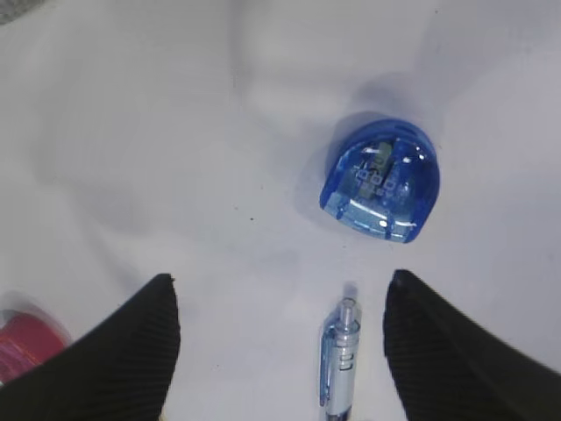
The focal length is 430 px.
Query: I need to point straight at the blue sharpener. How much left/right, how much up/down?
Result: right: 1.4 in and up: 0.6 in
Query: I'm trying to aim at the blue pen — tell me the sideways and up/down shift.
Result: right: 1.0 in and down: 2.8 in
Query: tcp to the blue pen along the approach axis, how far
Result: around 1.5 in
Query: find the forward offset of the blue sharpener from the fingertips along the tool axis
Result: around 1.2 in
